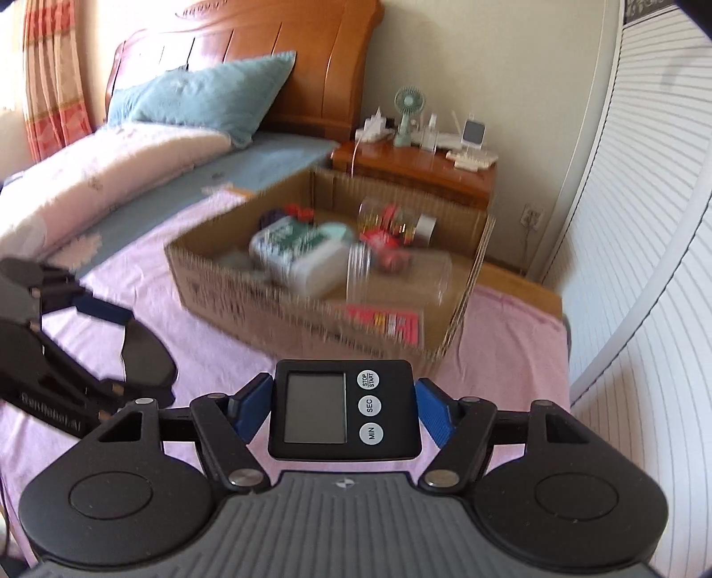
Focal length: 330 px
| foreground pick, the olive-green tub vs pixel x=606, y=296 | Not in frame |
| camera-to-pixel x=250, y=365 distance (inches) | 11 |
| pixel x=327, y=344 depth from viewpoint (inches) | 9 |
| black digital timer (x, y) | x=345, y=409 |
